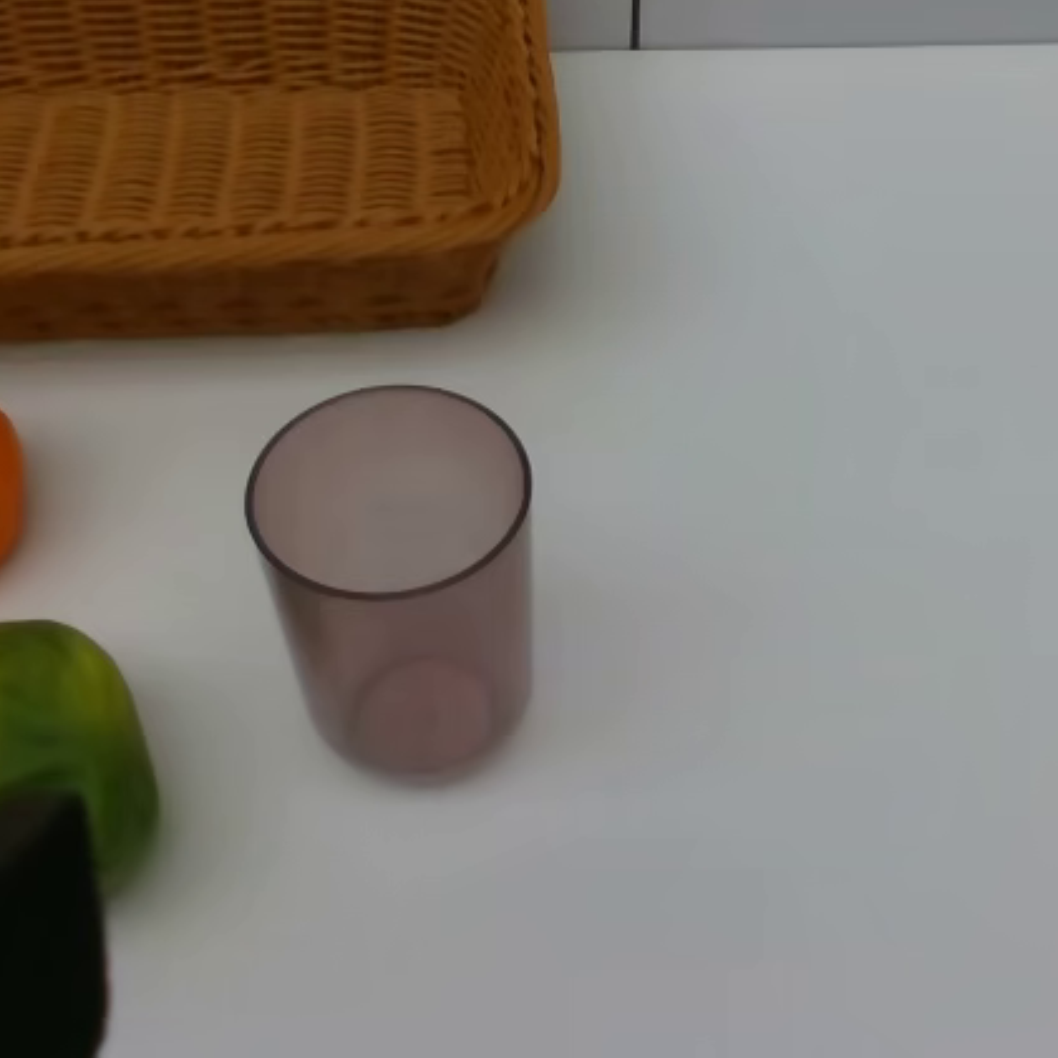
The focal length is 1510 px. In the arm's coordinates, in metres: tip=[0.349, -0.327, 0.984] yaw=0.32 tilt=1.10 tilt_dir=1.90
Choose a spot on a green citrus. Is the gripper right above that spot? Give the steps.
Green citrus: at (23, 746)
Going straight down, the gripper lands: below the image
Error right in the image ≈ -0.145 m
Error up in the image ≈ 0.132 m
Image right, in the arm's axes = (cos(yaw), sin(yaw)) = (cos(0.32), sin(0.32)) = (0.949, 0.315)
Image up, in the arm's axes = (-sin(yaw), cos(yaw)) = (-0.315, 0.949)
Move = error right · image right + error up · image up = -0.145 · (0.949, 0.315) + 0.132 · (-0.315, 0.949) = (-0.179, 0.080) m
New position = tip + move = (0.349, -0.327) + (-0.179, 0.080) = (0.170, -0.247) m
Distance to move = √((-0.179)² + 0.080²) = 0.196 m
Lined up (within 0.02 m)? 0.196 ≥ 0.02, so no
